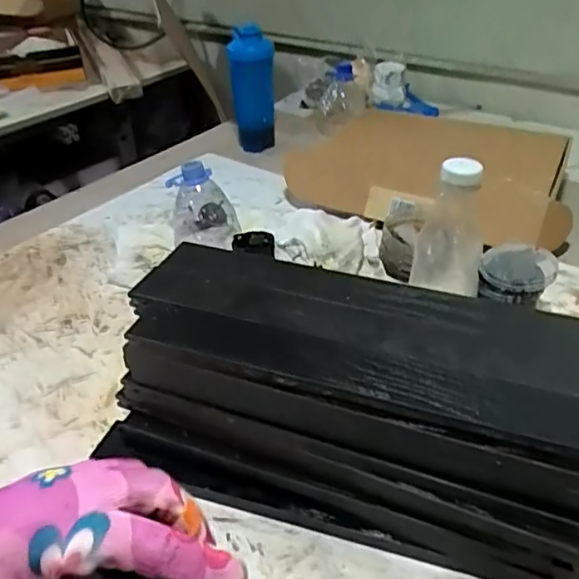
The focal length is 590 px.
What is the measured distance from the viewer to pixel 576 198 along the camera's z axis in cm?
106.5

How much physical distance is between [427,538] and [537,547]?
0.08m

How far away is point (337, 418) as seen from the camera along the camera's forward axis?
451mm

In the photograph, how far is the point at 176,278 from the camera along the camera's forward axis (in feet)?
1.80

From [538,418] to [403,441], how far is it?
0.318 feet

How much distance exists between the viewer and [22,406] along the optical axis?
65.4cm

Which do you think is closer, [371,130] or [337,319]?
[337,319]

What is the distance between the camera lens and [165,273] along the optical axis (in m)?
0.57

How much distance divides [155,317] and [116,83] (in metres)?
1.35

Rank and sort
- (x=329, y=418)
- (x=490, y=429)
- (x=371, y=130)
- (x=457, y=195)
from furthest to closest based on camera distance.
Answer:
1. (x=371, y=130)
2. (x=457, y=195)
3. (x=329, y=418)
4. (x=490, y=429)

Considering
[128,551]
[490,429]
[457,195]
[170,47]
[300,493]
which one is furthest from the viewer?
[170,47]

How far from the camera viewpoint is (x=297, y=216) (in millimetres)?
961

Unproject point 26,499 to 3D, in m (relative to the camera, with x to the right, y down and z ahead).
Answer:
(-0.112, 0.090, 0.250)

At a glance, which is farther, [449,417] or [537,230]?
[537,230]

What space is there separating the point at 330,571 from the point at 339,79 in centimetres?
100.2

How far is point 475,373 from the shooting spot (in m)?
0.43

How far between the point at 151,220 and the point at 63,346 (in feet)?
1.06

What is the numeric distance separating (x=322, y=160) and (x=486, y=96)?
529 millimetres

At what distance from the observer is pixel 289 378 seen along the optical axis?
17.62 inches

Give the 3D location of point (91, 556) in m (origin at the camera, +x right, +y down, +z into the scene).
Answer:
(-0.078, 0.105, 0.232)

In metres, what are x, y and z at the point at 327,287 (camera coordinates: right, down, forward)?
(0.034, -0.002, 0.534)

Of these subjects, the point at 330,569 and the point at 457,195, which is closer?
the point at 330,569

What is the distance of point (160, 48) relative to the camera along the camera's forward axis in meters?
1.86
